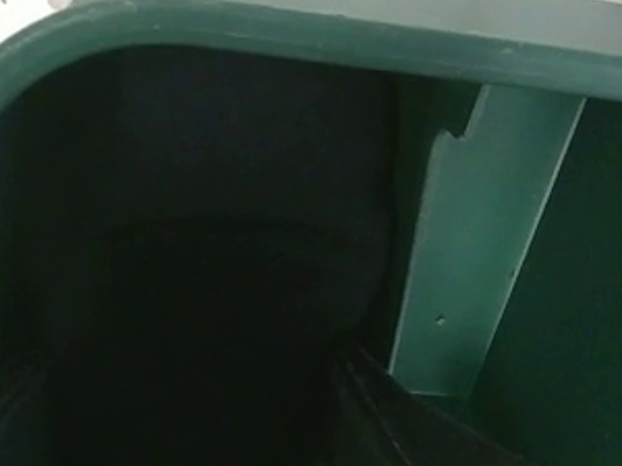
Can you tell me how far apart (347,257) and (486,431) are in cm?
11.9

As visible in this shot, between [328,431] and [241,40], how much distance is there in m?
0.07

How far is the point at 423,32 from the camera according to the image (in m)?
0.08

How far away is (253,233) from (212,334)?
1.8 cm

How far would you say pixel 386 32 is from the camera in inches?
3.19

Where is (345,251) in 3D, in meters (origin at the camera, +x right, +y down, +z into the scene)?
(0.005, 0.003, 0.124)

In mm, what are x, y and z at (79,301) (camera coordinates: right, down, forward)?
(-35, 10, 121)

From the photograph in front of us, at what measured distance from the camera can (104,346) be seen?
125 mm

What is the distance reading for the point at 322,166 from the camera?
0.389 feet

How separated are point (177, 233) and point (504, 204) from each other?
0.11m

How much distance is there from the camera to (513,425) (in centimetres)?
21.3

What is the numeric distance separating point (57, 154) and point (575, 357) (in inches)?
5.08

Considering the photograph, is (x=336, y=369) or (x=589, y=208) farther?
(x=589, y=208)

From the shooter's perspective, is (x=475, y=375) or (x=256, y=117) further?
(x=475, y=375)

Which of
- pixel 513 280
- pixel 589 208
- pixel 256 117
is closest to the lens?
pixel 256 117

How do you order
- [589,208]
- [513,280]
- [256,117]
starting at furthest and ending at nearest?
[513,280] > [589,208] > [256,117]

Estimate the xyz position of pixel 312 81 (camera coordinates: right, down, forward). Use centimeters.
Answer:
(0.0, -2.1, 11.3)

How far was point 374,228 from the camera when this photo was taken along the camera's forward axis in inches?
4.88

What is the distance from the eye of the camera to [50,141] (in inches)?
4.41

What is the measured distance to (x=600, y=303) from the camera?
0.600 ft

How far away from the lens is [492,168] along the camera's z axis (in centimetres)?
19.8

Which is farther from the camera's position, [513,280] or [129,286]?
[513,280]
